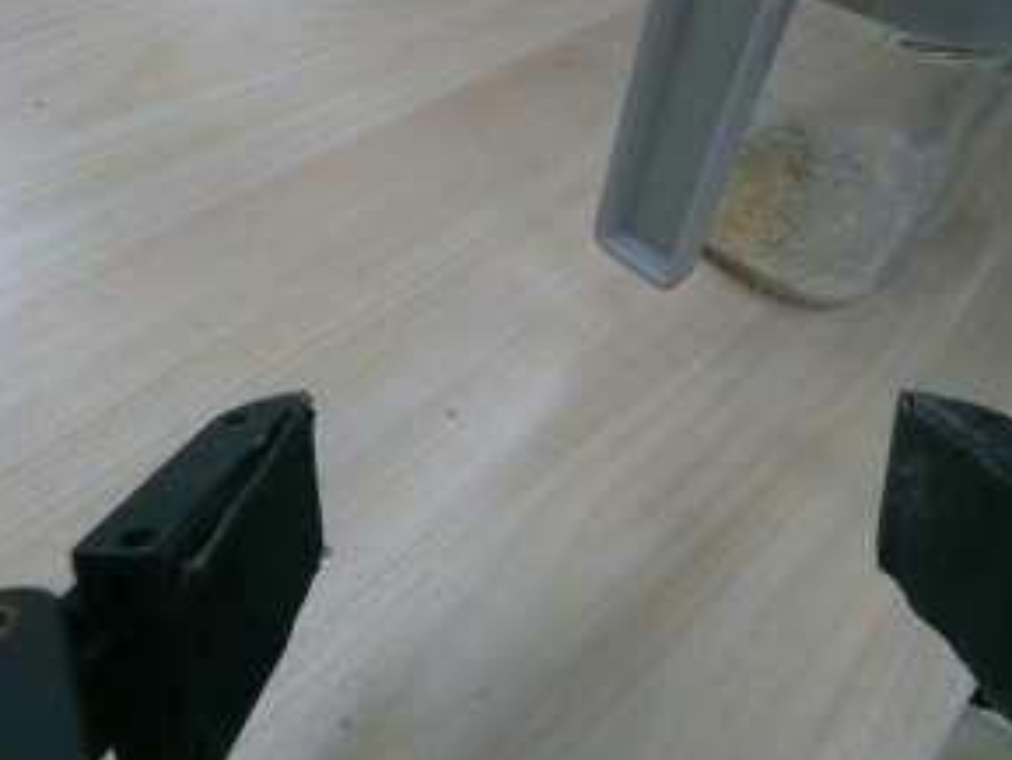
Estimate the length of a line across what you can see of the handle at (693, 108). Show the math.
Real size ~ 2.1 cm
Edges: (633, 86), (744, 127)
Size in pixels = sqrt((744 - 633)**2 + (127 - 86)**2) = 118 px
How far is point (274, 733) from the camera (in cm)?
11.7
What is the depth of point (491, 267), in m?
0.183
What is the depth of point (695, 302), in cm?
18.2
